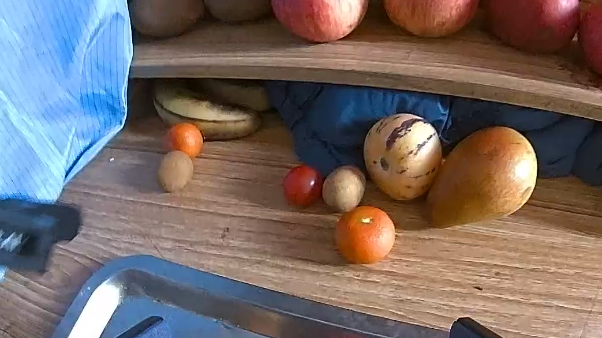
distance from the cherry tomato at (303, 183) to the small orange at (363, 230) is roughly 5.6 centimeters
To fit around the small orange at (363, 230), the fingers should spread 3.3 centimeters.
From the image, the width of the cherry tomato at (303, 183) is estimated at 2.4 centimeters.
